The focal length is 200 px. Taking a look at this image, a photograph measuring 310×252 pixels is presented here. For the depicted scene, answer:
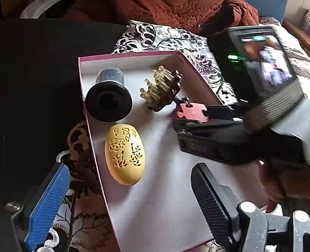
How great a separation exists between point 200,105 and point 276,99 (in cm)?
16.3

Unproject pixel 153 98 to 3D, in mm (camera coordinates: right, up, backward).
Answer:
(-2, 36, -268)

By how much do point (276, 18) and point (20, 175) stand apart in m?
1.25

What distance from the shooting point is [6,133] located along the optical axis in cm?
21.9

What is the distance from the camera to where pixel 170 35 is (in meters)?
0.44

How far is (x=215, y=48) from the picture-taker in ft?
0.46

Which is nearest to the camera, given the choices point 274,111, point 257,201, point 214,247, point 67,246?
point 274,111

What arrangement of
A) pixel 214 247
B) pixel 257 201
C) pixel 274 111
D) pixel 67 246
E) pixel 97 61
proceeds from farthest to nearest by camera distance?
1. pixel 97 61
2. pixel 257 201
3. pixel 214 247
4. pixel 67 246
5. pixel 274 111

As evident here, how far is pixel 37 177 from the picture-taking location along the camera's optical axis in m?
0.20

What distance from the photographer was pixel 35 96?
26.9 centimetres

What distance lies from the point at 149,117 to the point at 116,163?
0.10 meters

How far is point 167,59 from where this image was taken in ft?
1.18

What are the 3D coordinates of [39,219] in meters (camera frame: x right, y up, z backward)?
(-0.047, -0.041, -0.069)

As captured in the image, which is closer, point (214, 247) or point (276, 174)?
point (276, 174)

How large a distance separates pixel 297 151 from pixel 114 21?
27.33 inches

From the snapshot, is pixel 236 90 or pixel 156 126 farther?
pixel 156 126

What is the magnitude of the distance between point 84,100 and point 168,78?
0.11 metres

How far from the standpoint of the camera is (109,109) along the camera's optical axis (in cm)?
25.1

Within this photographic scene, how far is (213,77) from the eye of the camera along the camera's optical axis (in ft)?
1.28

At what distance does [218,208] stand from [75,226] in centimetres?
15.5

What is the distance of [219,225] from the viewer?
0.260 feet

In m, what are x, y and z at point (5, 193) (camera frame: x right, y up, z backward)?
(-0.163, -0.081, -0.174)

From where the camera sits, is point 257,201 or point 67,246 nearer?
point 67,246
